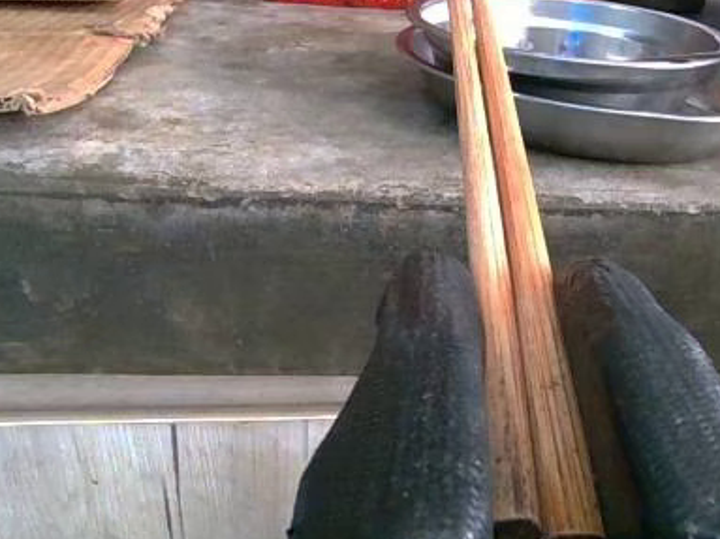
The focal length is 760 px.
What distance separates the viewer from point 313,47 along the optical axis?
1.477 feet

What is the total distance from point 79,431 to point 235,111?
14.3 cm

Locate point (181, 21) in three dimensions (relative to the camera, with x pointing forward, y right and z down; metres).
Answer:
(0.491, -0.112, -0.157)

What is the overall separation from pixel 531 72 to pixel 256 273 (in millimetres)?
128

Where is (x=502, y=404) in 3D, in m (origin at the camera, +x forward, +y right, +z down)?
(0.083, 0.016, 0.015)

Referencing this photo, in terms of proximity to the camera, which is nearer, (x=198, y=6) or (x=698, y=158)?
(x=698, y=158)

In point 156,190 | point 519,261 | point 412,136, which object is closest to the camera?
point 519,261

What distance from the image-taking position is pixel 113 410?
1.009ft

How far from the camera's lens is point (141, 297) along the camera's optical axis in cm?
28.1

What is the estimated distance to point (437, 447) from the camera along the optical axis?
6.2 centimetres

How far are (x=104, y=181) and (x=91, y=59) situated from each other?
0.430 feet

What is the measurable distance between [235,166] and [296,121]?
5.7 cm

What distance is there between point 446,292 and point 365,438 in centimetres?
2.5

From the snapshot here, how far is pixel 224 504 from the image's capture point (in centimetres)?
33.2

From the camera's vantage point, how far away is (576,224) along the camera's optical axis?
0.895 feet

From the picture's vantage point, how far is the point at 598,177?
0.292m

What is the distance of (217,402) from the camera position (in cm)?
30.7

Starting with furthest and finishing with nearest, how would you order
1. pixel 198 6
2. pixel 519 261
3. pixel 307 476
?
pixel 198 6
pixel 519 261
pixel 307 476

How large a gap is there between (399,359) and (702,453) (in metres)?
0.028

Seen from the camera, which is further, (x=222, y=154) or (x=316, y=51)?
(x=316, y=51)

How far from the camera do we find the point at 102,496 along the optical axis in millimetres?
326

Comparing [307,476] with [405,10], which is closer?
[307,476]

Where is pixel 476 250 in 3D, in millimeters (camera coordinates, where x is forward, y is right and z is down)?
(111, 17, -3)
